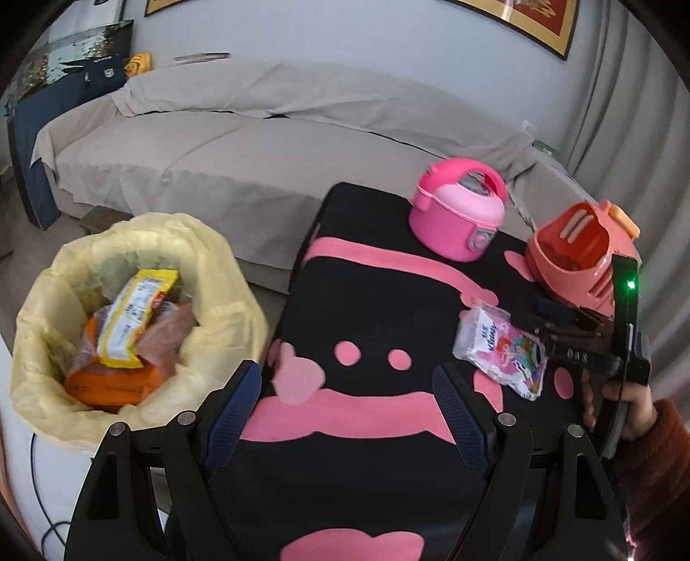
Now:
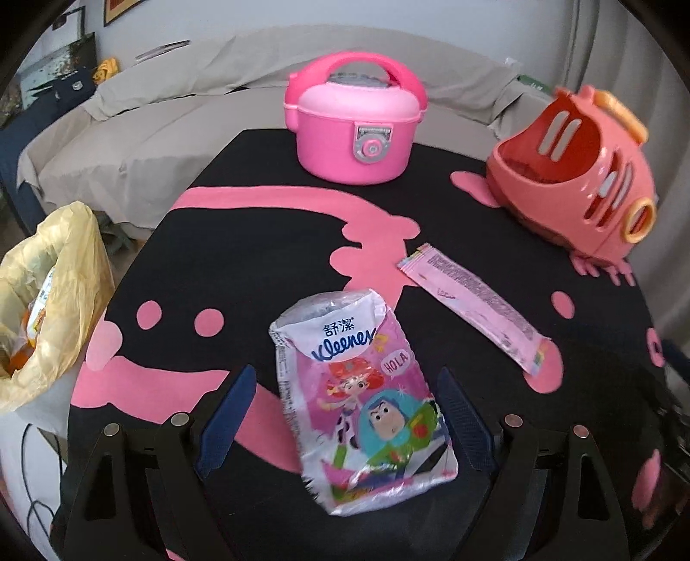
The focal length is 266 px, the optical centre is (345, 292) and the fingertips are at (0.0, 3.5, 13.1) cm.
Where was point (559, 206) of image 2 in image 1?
[575, 286]
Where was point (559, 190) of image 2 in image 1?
[578, 276]
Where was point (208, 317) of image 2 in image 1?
[397, 356]
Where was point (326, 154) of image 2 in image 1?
[444, 237]
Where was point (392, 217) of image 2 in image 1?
[482, 289]
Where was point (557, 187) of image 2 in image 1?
[577, 274]
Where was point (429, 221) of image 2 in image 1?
[501, 293]
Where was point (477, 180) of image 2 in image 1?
[520, 258]
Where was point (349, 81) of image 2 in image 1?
[469, 185]
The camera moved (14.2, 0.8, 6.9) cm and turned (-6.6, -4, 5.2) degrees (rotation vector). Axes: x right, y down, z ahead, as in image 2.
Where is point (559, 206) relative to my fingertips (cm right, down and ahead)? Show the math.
In image 1: (575, 286)
Lens distortion: too large to triangulate
Depth: about 17.0 cm
Right of the camera: about 19.0 cm
Down from the camera: about -7.6 cm
From the fingertips = (right, down, depth) - fingertips = (19.0, -7.6, 17.0) - (0.0, 3.5, 13.1) = (19.0, -11.1, 3.9) cm
Would closing now pinch that exact spot? no
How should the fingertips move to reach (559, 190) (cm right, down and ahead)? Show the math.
In image 1: (578, 276)
Lens distortion: too large to triangulate
Depth: about 16.0 cm
Right of the camera: about 18.4 cm
Down from the camera: about -8.7 cm
From the fingertips = (right, down, depth) - fingertips = (18.4, -8.7, 16.0) - (0.0, 3.5, 13.1) = (18.4, -12.2, 2.9) cm
Would closing now pinch that exact spot? no
